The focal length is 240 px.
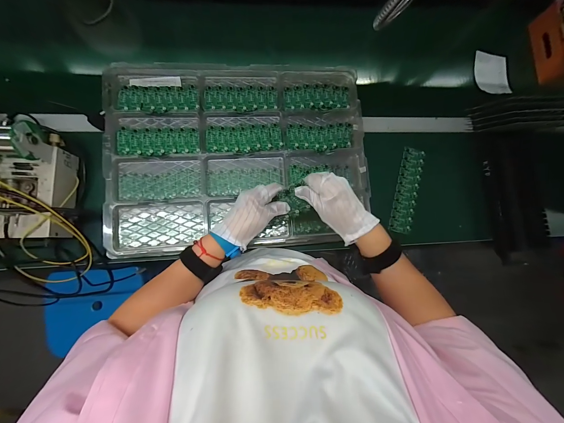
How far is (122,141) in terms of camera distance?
19.57 inches

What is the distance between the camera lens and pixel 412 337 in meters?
0.242

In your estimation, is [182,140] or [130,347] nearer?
[130,347]

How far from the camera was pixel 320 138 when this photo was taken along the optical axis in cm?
55.1

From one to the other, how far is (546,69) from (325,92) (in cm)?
72.2

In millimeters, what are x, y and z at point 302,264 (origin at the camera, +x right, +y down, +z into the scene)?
(31, 76, 347)

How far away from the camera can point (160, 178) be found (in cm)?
51.4

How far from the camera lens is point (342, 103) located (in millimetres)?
570

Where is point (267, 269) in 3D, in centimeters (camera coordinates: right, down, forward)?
(-2.0, 8.2, 34.3)

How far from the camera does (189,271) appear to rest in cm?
33.5

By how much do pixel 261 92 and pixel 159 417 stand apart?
567 millimetres

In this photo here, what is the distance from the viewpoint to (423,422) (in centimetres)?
16.3

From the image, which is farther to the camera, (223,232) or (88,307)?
(88,307)

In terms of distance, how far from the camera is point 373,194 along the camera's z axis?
746mm

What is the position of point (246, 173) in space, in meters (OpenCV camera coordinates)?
(-0.080, -0.086, 0.538)

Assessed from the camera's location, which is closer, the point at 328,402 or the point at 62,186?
the point at 328,402

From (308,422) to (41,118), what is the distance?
0.744 m

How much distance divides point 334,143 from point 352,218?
0.916 feet

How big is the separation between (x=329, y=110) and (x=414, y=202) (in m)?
0.319

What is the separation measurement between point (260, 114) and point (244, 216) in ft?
0.971

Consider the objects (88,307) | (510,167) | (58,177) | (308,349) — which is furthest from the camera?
(88,307)

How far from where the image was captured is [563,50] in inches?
26.76

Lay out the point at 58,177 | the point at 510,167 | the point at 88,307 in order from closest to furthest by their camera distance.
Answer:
the point at 58,177
the point at 510,167
the point at 88,307
